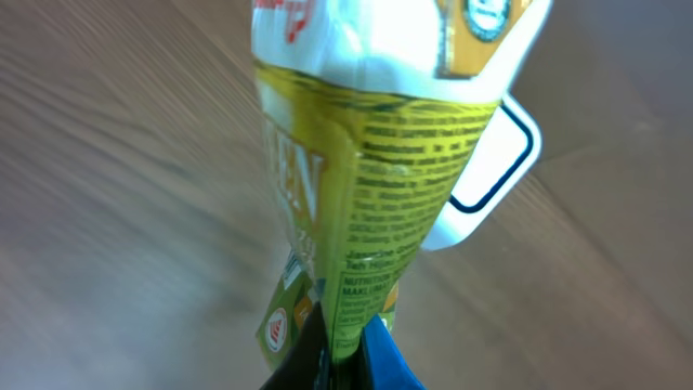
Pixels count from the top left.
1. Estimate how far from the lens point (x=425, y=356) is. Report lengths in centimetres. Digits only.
30.0
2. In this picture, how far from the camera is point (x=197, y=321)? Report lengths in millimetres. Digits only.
256
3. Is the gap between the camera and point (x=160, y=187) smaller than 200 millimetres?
no
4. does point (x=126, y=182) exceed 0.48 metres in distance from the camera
no
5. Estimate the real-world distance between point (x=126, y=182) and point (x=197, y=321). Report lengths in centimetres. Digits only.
11.6
